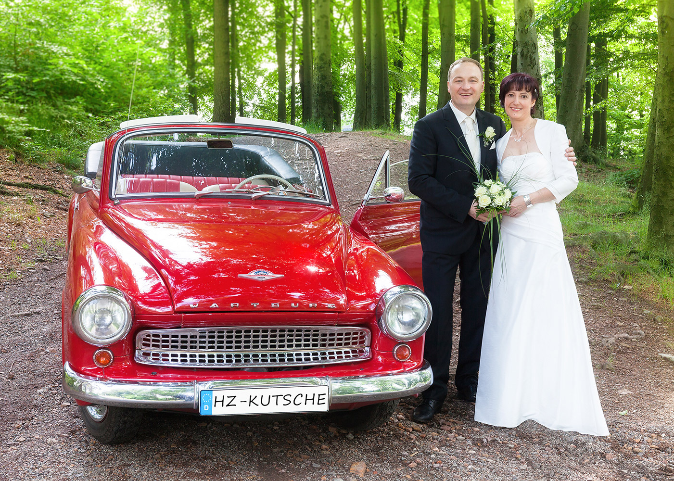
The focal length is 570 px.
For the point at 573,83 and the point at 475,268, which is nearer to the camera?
the point at 475,268

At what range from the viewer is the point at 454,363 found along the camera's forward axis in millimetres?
4406

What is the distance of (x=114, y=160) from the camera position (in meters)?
3.77

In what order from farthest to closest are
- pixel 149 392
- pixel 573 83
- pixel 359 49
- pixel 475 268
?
pixel 359 49 > pixel 573 83 > pixel 475 268 > pixel 149 392

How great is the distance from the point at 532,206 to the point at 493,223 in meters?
0.26

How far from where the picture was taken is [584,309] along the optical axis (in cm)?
562

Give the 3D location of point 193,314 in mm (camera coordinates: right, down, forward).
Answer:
(-630, 325, 2494)

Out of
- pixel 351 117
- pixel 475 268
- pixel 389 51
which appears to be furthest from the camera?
pixel 351 117

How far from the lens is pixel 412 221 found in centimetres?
435

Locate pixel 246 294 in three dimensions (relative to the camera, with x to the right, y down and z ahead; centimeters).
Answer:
(-41, 25, 258)

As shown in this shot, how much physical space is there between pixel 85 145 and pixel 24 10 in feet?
12.1

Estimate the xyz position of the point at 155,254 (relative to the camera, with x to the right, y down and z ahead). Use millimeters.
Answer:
(-901, 71, 2830)

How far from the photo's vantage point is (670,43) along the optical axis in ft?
20.7

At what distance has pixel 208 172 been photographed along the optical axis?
4.03 m

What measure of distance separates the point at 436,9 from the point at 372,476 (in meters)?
22.1

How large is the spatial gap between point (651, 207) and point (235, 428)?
5385 mm

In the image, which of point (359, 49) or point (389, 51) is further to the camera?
point (389, 51)

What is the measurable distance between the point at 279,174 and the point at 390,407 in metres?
1.83

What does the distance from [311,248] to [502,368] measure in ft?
4.37

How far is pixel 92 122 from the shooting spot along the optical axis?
13578 mm

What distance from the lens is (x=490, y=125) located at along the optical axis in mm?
3666

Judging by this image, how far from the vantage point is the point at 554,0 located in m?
9.75

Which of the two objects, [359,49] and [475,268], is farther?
[359,49]
